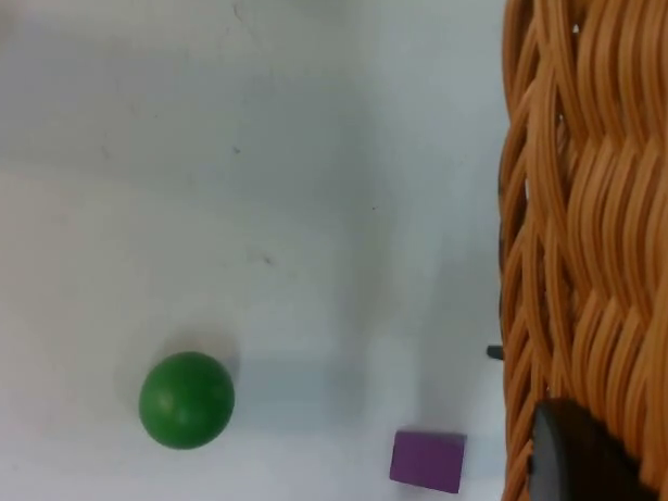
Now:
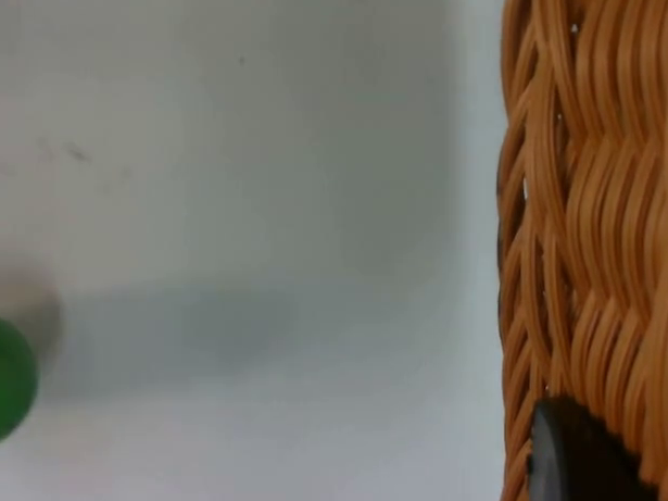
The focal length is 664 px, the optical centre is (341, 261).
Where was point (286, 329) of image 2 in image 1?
[375, 401]
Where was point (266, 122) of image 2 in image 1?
[378, 250]
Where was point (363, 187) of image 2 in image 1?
[437, 303]
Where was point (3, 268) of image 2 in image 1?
[209, 330]
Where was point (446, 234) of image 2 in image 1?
[492, 345]
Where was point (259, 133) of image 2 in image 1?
[373, 257]
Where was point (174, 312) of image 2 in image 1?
[305, 376]
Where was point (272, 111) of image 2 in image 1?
[382, 243]
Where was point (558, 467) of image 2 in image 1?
on the gripper
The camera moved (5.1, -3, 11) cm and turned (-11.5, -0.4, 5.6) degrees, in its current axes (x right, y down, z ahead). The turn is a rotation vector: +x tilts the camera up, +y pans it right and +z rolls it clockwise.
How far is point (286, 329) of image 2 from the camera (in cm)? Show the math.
Same point in image 1: (375, 401)
Lens distortion: small
Without the rotation = (375, 401) rotated by (11.5, 0.4, -5.6) degrees = (386, 262)
Parallax in x = 386 - 286 = 100 px
Pixels from centre = 386 - 341 = 45 px
Depth = (focal length * move right - pixels from centre * move ahead) / parallax = (664 * 5.1 - 45 * 11) / 100 = (3386.4 - 495) / 100 = 2891.4 / 100 = 28.9 cm
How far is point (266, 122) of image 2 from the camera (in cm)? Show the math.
Same point in image 1: (378, 250)
Lens distortion: small
Without the rotation = (378, 250) rotated by (11.5, 0.4, -5.6) degrees = (376, 111)
Parallax in x = 376 - 266 = 110 px
Pixels from centre = 376 - 341 = 35 px
Depth = (focal length * move right - pixels from centre * move ahead) / parallax = (664 * 5.1 - 35 * 11) / 110 = (3386.4 - 385) / 110 = 3001.4 / 110 = 27.3 cm
